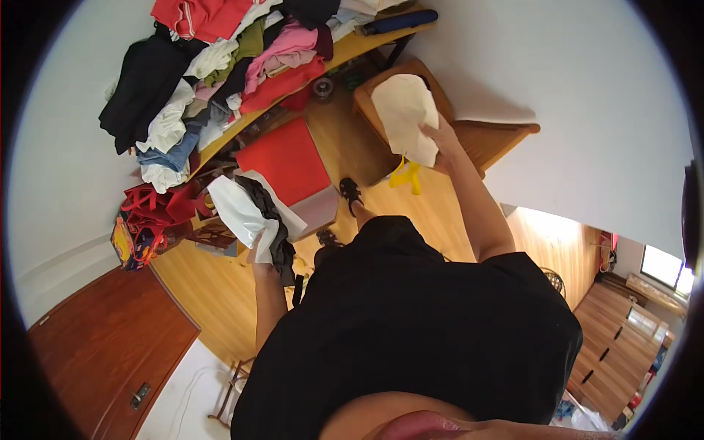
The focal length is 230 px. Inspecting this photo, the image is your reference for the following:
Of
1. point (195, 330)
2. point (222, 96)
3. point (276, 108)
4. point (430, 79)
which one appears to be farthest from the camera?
point (195, 330)

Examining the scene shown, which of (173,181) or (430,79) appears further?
(430,79)

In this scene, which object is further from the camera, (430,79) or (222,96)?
(430,79)

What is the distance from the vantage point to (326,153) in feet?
4.76

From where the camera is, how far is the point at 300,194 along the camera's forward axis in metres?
0.97

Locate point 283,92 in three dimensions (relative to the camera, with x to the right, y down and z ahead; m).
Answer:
(-0.228, -0.400, 0.617)

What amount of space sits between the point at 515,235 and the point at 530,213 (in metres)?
0.25

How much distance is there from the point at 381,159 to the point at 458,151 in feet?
3.30

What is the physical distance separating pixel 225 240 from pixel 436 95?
140.4cm

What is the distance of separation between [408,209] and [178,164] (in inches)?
53.17

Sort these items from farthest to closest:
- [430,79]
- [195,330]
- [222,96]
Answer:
1. [195,330]
2. [430,79]
3. [222,96]

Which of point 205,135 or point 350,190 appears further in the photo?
point 350,190

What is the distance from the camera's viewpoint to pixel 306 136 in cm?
99.9

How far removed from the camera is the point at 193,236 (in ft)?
3.68

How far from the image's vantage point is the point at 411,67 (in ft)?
2.99

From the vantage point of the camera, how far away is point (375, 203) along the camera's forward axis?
1467mm

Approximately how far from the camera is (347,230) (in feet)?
4.76

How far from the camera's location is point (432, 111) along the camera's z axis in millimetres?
465

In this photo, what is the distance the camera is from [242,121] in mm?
655

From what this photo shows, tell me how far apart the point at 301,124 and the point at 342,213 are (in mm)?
623

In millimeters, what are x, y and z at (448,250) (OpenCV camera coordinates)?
(702, 247, 1588)

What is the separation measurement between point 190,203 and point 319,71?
96.5 centimetres

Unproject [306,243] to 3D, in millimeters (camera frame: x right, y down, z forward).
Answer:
(-329, 176, 1520)
